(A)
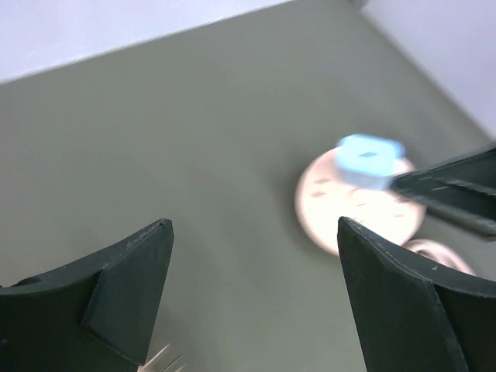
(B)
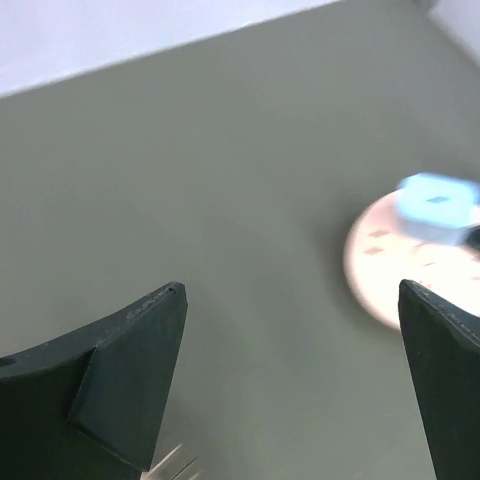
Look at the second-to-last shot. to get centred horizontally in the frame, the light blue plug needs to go left.
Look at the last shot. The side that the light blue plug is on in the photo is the right.
